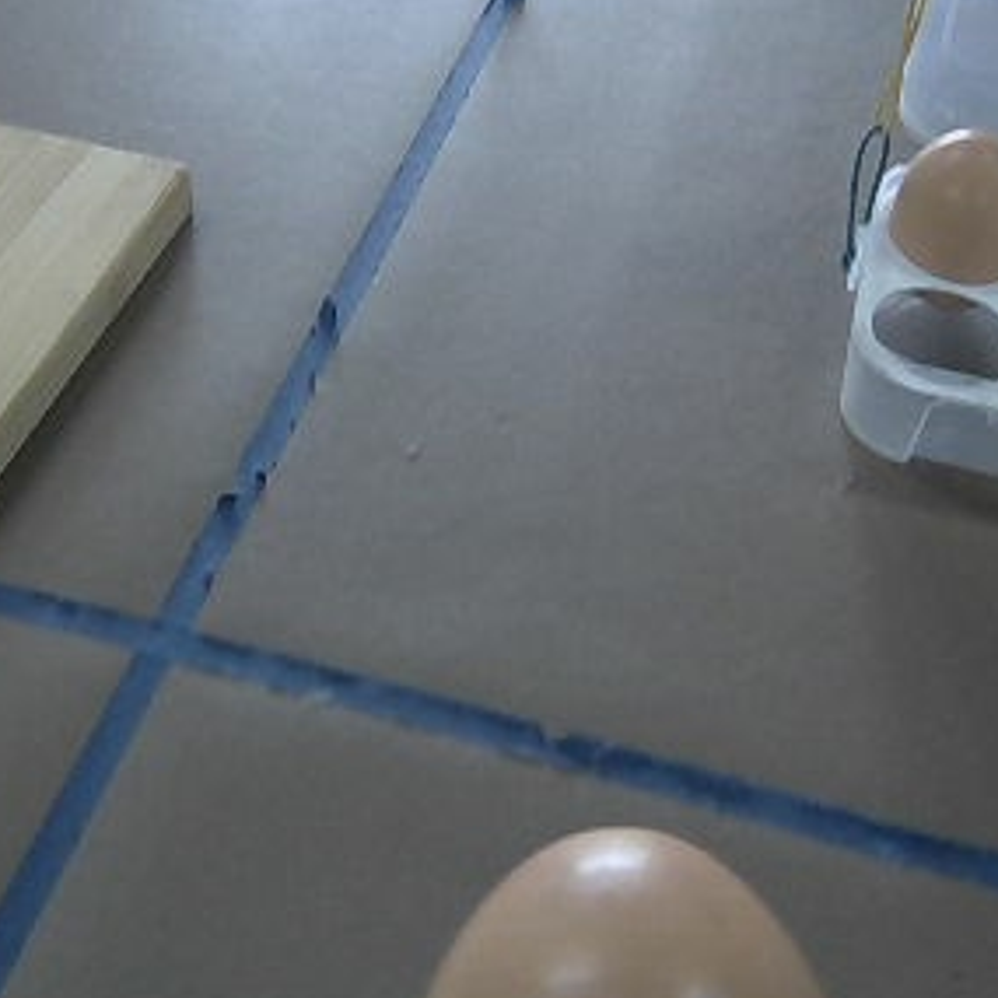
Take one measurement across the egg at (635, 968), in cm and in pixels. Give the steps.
Actual span ≈ 3.8 cm
Endpoints: (439, 968), (807, 968)
Apparent span = 807 − 439 = 368 px
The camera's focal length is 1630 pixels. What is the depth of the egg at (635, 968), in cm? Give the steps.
Depth = focal length × actual span / apparent span = 1630 × 3.8 / 368 = 16.8 cm
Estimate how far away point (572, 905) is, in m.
0.169
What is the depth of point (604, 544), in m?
0.451
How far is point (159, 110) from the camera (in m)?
0.598
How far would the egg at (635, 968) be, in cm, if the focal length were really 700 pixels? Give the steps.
Depth = focal length × actual span / apparent span = 700 × 3.8 / 368 = 7.2 cm
